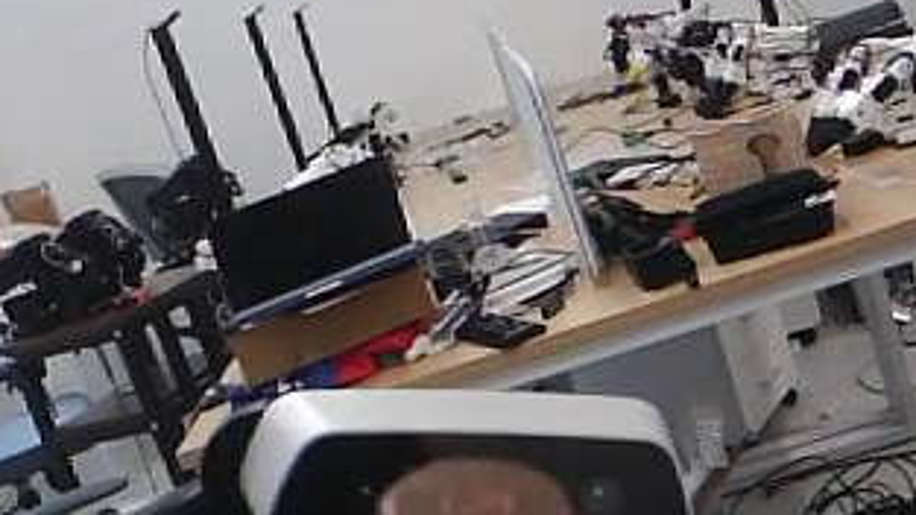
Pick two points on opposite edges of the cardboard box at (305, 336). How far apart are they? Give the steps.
Actual size ≈ 28.2 cm
Edges: (238, 362), (430, 290)
Size in pixels = √((430 − 238)² + (362 − 290)²) = 205 px
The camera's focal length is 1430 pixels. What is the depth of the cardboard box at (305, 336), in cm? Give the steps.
Distance from the camera = focal length × actual size / size in pixels = 1430 × 28.2 / 205 = 196.7 cm
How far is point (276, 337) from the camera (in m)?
1.931
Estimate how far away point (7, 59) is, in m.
4.775
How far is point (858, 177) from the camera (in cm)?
208.4
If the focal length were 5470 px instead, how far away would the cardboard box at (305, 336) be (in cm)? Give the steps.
Distance from the camera = focal length × actual size / size in pixels = 5470 × 28.2 / 205 = 752.5 cm
